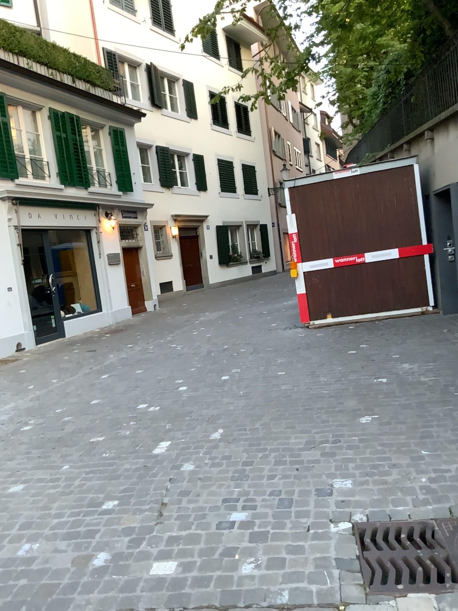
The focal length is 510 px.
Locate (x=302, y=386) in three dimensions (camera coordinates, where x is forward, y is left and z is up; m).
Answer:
(4.94, -0.73, -0.85)

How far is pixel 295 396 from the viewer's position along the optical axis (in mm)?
4664

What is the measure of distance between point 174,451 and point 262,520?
1265mm

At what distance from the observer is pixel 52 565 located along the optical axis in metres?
2.46

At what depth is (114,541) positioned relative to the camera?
2586mm

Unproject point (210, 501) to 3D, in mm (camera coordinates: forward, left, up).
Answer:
(2867, 102, -1142)

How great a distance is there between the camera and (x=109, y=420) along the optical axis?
470 cm

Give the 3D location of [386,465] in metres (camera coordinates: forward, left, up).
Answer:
(3.01, -0.94, -0.99)

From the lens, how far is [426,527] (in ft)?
7.87

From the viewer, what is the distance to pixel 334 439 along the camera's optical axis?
11.5ft

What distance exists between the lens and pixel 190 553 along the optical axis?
2389mm

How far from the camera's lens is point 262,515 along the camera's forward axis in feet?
8.66

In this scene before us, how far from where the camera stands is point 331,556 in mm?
2246

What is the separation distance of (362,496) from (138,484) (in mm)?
1386

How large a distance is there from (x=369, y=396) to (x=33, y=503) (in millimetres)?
2712
